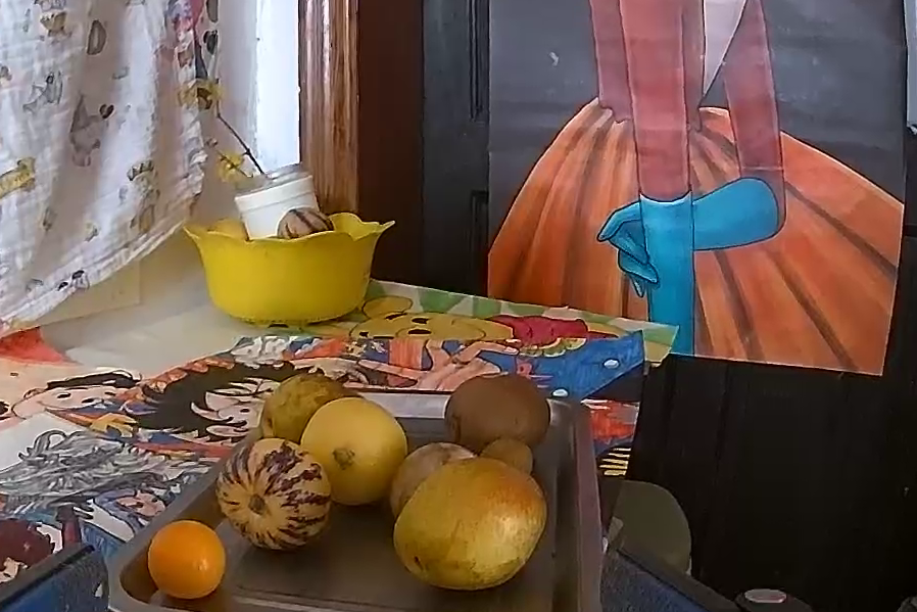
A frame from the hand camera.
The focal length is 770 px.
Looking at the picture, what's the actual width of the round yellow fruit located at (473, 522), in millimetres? 53
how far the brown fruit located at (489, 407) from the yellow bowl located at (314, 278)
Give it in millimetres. 347
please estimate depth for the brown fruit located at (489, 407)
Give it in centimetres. 41.7
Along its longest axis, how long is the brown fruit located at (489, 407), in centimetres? 5.8
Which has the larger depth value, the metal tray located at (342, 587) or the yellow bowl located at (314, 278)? yellow bowl
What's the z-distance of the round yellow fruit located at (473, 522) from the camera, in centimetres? 28.6
